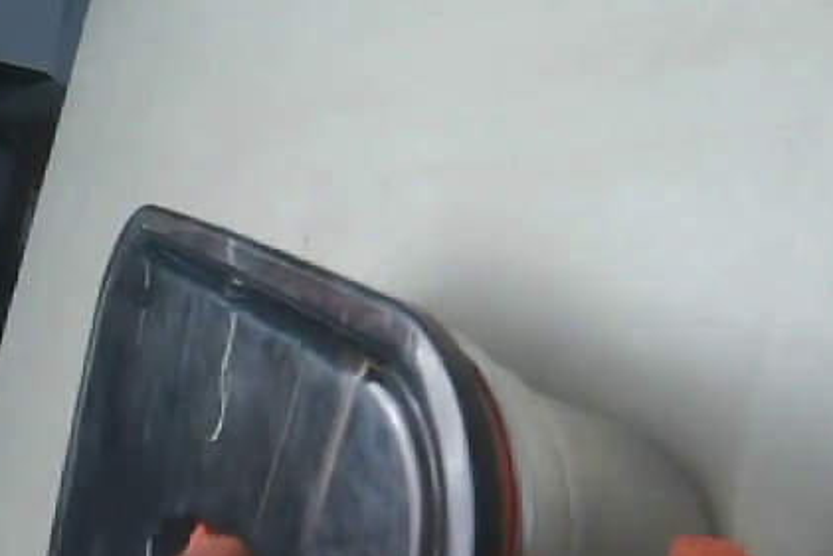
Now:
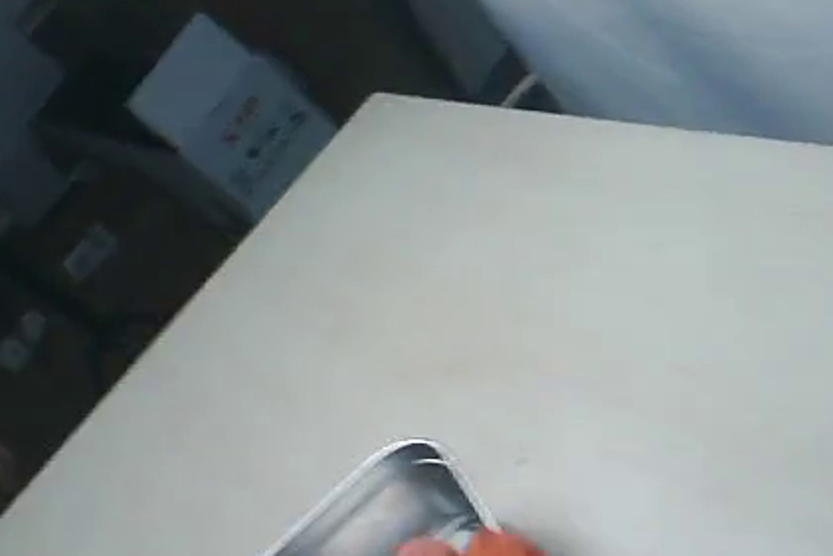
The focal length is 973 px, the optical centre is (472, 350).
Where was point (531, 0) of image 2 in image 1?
out of view
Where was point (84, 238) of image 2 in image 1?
[26, 202]
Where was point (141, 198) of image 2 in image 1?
hidden
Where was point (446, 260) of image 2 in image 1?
[204, 22]
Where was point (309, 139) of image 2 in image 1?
hidden
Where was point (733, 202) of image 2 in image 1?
out of view
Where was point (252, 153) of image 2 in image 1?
hidden
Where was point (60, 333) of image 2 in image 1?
hidden
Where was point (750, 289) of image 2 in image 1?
out of view
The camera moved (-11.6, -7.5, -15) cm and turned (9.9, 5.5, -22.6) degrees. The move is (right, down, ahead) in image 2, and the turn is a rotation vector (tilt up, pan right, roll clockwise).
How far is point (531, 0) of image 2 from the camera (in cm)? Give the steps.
Match in image 1: out of view, so can't triangulate
Depth by eye ≈ 77.8 cm
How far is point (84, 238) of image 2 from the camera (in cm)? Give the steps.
Match in image 1: (26, 202)
Lens distortion: small
With the camera's turn undone = (26, 202) rotated by (-9.9, -5.5, 22.6) degrees = (-14, 183)
Shift in x = -14 − 84 = -98 px
Pixels from centre = -14 − 472 = -486 px
Depth = (focal length × move right − pixels from centre × move ahead) ÷ shift = (973 × (-11.6) − (-486) × (-15)) ÷ (-98) = (-11286.8 − 7290) ÷ (-98) = -18576.8 ÷ (-98) = 189.6 cm
